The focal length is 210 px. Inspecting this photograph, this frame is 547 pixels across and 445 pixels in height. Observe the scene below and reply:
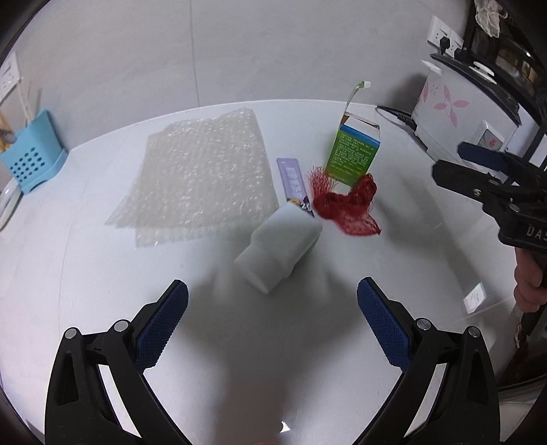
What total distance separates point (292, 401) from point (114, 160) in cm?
38.6

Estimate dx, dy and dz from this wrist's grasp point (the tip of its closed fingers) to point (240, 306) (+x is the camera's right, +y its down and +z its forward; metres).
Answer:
(-0.026, 0.033, 0.033)

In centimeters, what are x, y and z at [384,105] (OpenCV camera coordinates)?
(28.9, -30.6, 42.2)

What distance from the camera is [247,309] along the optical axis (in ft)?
0.534

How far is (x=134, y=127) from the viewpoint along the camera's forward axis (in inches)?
12.31

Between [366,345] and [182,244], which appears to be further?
[182,244]

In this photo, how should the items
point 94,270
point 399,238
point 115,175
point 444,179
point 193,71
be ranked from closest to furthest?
point 444,179 < point 94,270 < point 399,238 < point 115,175 < point 193,71

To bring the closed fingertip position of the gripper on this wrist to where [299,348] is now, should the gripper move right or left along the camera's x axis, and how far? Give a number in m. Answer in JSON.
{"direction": "right", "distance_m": 0.022}

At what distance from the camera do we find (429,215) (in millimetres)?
235

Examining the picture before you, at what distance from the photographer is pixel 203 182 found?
23.6cm

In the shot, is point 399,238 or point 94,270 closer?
point 94,270

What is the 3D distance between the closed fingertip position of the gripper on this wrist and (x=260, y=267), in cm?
2.3

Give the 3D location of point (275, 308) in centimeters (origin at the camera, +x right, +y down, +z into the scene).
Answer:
(0.3, 6.9, 16.5)

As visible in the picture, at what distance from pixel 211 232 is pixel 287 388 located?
0.516 ft

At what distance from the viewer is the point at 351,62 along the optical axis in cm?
32.2

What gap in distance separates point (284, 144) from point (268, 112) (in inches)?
4.02

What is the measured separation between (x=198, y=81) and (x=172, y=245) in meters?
0.310

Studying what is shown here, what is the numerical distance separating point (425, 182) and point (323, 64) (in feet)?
0.972

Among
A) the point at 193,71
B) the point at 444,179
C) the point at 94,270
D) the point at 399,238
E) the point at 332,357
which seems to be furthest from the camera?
the point at 193,71

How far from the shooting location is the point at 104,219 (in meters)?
0.199

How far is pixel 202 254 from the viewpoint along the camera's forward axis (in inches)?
7.36

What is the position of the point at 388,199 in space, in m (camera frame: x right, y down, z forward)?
(0.152, -0.033, 0.243)

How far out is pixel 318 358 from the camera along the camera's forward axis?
0.142 meters

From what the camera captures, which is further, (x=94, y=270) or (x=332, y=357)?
(x=94, y=270)

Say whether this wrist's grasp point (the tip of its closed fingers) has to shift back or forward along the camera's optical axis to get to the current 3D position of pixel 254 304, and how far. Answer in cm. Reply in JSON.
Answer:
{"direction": "forward", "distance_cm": 3.5}

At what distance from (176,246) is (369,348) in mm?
202

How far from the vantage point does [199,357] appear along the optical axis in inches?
5.37
